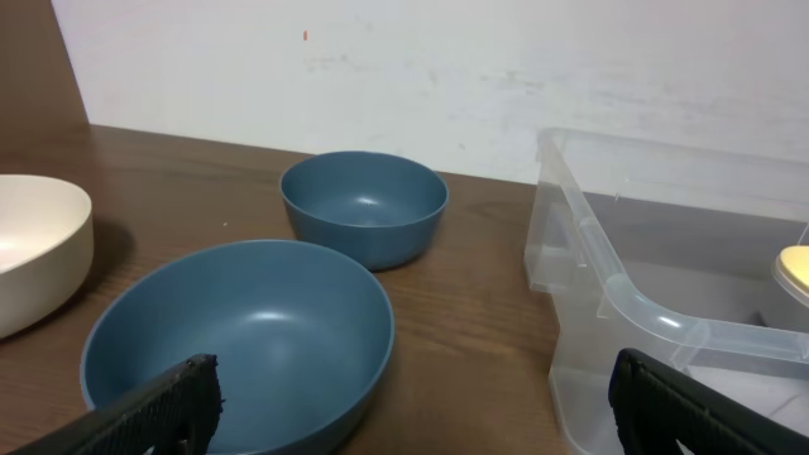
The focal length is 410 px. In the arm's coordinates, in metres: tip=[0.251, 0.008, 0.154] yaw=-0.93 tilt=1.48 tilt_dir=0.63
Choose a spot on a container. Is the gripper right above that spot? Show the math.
Container: pixel (666, 221)
Where the gripper would land: below the image
Offset right in the image ≈ 0.281 m
Offset up in the image ≈ 0.300 m
Image right, in the arm's axes = (cos(yaw), sin(yaw)) = (cos(-0.93), sin(-0.93)) = (0.598, -0.802)
Image up, in the arm's axes = (-sin(yaw), cos(yaw)) = (0.802, 0.598)
Move = offset right · image right + offset up · image up = 0.281 · (0.598, -0.802) + 0.300 · (0.802, 0.598) = (0.409, -0.046) m
Goal = tip + move = (0.251, 0.008) + (0.409, -0.046) = (0.660, -0.038) m
Distance to move = √(0.409² + (-0.046)²) = 0.412 m
Lined up (within 0.02 m)? 0.412 ≥ 0.02, so no
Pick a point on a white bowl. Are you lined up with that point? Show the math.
White bowl: pixel (46, 207)
Where the gripper would land: below the image
Offset right in the image ≈ -0.296 m
Offset up in the image ≈ 0.241 m
Image right, in the arm's axes = (cos(yaw), sin(yaw)) = (cos(-0.93), sin(-0.93)) = (0.598, -0.802)
Image up, in the arm's axes = (-sin(yaw), cos(yaw)) = (0.802, 0.598)
Move = offset right · image right + offset up · image up = -0.296 · (0.598, -0.802) + 0.241 · (0.802, 0.598) = (0.016, 0.382) m
Goal = tip + move = (0.251, 0.008) + (0.016, 0.382) = (0.267, 0.390) m
Distance to move = √(0.016² + 0.382²) = 0.382 m
Lined up (within 0.02 m)? 0.382 ≥ 0.02, so no
